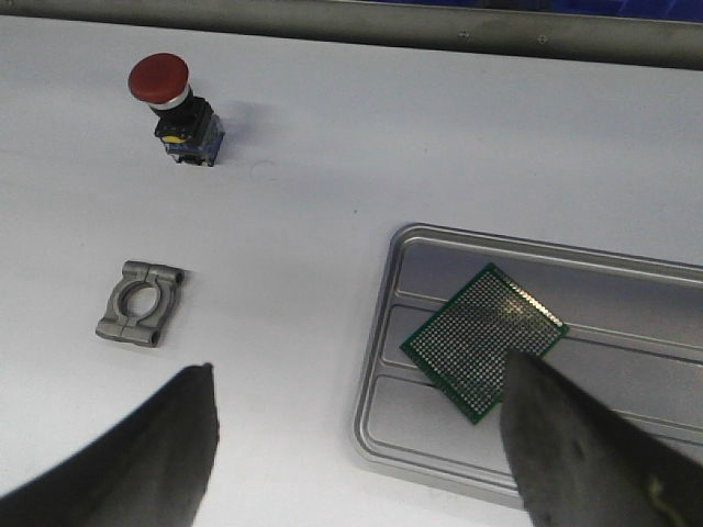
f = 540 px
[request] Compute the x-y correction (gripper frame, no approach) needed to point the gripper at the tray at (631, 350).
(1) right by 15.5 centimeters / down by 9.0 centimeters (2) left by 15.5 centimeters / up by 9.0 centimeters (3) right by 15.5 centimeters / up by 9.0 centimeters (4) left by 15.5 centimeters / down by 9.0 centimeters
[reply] 1
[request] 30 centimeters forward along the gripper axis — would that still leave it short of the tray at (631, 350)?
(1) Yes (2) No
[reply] 2
